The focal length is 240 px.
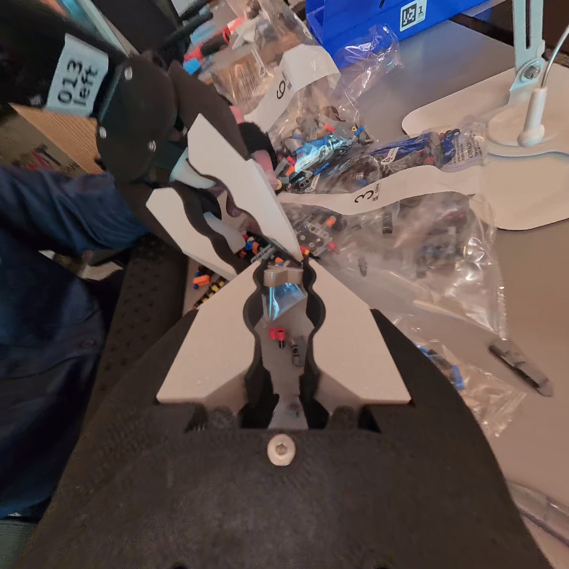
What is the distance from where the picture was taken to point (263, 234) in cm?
14.0

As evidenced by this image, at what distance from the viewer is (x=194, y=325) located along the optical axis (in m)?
0.085

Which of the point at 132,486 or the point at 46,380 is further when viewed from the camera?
the point at 46,380

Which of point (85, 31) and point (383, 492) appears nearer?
point (383, 492)

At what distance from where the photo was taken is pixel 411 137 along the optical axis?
28.1 centimetres

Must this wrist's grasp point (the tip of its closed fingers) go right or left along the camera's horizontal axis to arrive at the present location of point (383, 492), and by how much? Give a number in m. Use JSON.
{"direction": "right", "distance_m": 0.018}

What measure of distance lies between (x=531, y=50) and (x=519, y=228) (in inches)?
8.13

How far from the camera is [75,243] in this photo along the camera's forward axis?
0.367 meters

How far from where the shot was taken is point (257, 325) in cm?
24.7

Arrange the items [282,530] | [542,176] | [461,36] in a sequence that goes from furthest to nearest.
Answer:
[461,36]
[542,176]
[282,530]

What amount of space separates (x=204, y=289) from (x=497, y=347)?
286 millimetres

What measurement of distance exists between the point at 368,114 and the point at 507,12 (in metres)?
0.266

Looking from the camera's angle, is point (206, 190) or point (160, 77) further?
point (206, 190)

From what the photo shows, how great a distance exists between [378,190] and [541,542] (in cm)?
25.2

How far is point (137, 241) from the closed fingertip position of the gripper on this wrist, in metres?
0.326

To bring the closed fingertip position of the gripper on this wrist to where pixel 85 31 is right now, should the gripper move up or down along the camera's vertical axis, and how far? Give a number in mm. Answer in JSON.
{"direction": "up", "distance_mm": 115}

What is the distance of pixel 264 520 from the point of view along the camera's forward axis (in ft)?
0.133

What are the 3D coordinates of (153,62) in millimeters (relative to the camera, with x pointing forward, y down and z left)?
(141, -131, 77)

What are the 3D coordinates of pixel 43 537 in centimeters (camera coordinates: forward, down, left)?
(4.1, 4.4, 4.2)

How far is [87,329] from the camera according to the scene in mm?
327

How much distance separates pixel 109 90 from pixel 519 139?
243mm

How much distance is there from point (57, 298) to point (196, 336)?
0.378m

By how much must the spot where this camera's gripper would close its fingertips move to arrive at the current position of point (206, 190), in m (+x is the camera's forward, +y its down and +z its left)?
(0.040, -0.061, 0.063)

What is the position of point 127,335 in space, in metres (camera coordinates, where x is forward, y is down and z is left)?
(0.275, 0.059, 0.181)

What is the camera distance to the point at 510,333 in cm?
17.0

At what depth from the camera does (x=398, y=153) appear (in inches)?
9.78

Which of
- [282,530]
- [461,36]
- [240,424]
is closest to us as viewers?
[282,530]
